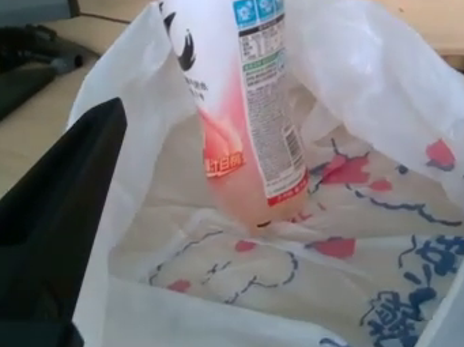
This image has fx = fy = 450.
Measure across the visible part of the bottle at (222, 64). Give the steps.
Actual size ≈ 5.4 cm
Edge pixels: (184, 75), (283, 47)
Apparent size = √((283 - 184)² + (75 - 47)²) = 103 px
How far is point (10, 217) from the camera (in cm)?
7.8
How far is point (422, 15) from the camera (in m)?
0.454
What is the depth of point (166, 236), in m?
0.284
